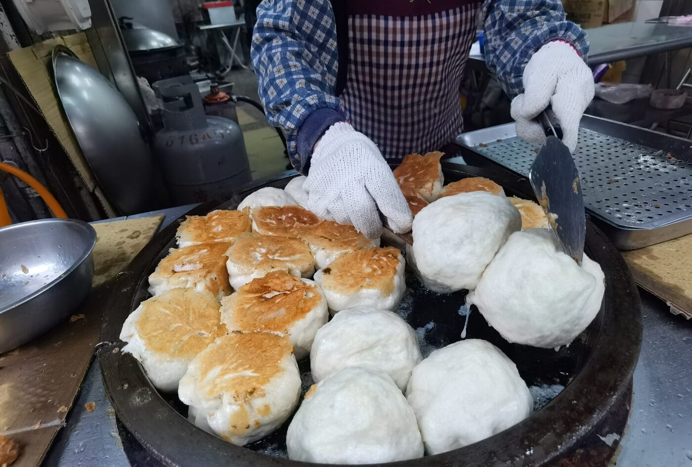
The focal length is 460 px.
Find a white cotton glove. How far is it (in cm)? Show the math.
Position in the image: (354, 183)
Edge pixels: (320, 140), (397, 232)
Span in the image = sqrt((397 - 320)^2 + (232 - 140)^2) = 120 px
Actual span: about 15.0 cm
Distance = focal length * actual span / span in the image = 460 * 15.0 / 120 = 57.5 cm
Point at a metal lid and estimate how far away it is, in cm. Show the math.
Position in the image: (105, 132)
Edge pixels: (61, 46), (145, 209)
Span in the image = sqrt((145 - 61)^2 + (209 - 46)^2) = 183 px
Actual span: about 41.6 cm
Distance = focal length * actual span / span in the image = 460 * 41.6 / 183 = 104.6 cm
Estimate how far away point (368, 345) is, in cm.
47.7
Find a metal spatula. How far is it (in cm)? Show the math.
Position in the image: (559, 188)
Edge pixels: (544, 110), (577, 263)
Span in the image = sqrt((577 - 544)^2 + (263 - 110)^2) = 157 px
Actual span: about 15.7 cm
Distance = focal length * actual span / span in the image = 460 * 15.7 / 157 = 46.0 cm
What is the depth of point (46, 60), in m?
1.008
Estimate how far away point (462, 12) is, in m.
0.780
